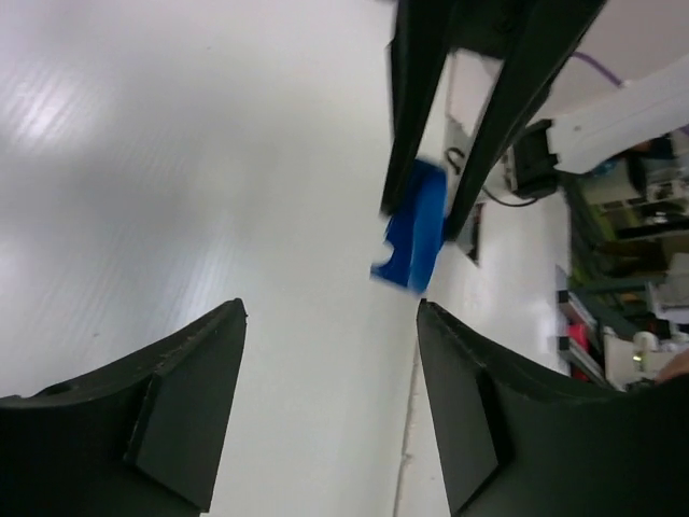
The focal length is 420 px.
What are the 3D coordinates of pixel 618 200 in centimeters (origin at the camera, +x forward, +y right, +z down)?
(408.1, 263.5, -56.9)

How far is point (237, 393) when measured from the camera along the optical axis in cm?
31.1

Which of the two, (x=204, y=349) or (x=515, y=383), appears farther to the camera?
(x=204, y=349)

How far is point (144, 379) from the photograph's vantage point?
8.1cm

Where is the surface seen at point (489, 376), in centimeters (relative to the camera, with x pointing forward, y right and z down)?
(8.2, 2.7, 2.3)

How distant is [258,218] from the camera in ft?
1.14

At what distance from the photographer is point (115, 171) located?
0.27m

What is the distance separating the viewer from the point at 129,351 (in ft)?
0.85

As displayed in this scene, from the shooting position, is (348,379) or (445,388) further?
(348,379)

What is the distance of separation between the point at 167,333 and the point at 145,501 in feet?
0.71

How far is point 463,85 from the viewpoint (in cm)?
70.5

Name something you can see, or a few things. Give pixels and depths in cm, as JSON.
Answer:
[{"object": "blue container", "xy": [420, 225], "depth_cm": 13.6}]

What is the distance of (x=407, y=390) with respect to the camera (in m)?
0.47

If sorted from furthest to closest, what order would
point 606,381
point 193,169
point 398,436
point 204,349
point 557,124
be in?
point 606,381 → point 557,124 → point 398,436 → point 193,169 → point 204,349

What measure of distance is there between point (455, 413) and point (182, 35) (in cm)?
33.7

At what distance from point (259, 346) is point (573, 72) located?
77.5cm

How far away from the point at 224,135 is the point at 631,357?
1137 mm

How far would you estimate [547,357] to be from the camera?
839 millimetres
